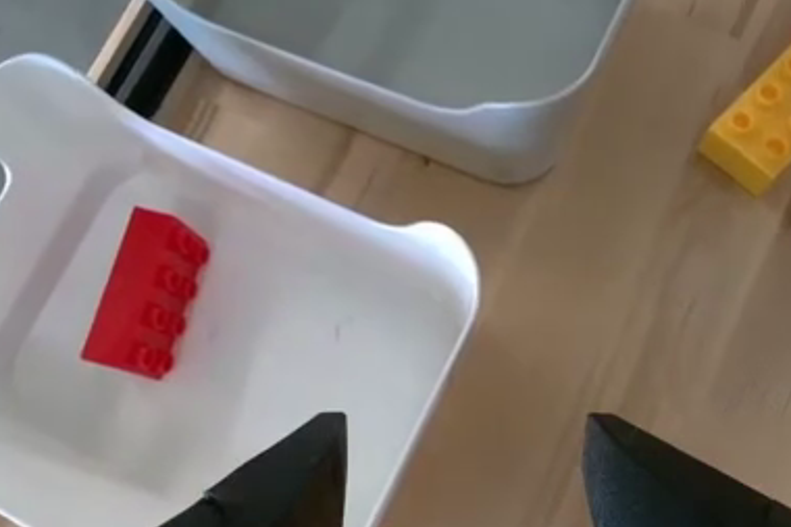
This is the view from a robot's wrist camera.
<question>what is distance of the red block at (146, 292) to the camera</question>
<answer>That's 26.2cm.</answer>
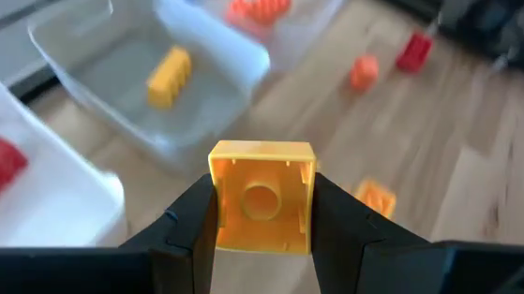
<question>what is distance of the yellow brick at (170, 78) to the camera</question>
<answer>That's 31.9cm.</answer>
